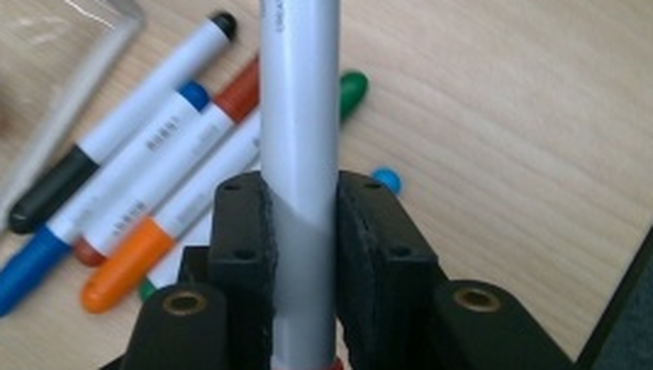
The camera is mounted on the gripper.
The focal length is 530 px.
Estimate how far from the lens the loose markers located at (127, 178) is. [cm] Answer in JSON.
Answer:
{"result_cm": 21.9}
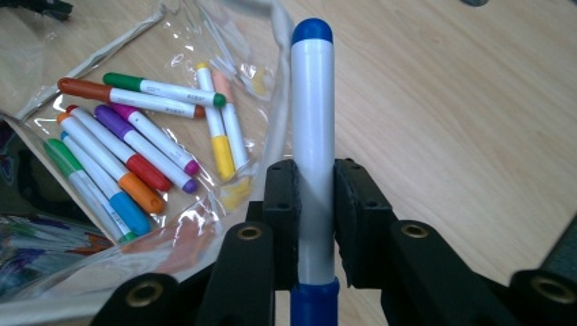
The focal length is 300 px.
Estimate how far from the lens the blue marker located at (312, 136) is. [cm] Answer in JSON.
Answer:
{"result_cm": 10.3}
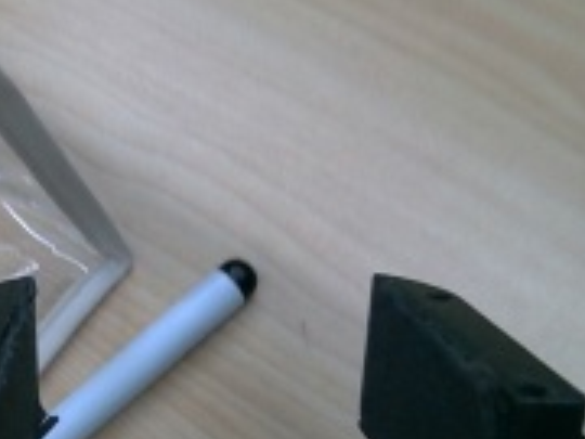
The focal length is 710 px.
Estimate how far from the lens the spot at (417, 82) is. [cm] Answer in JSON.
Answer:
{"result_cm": 28.5}
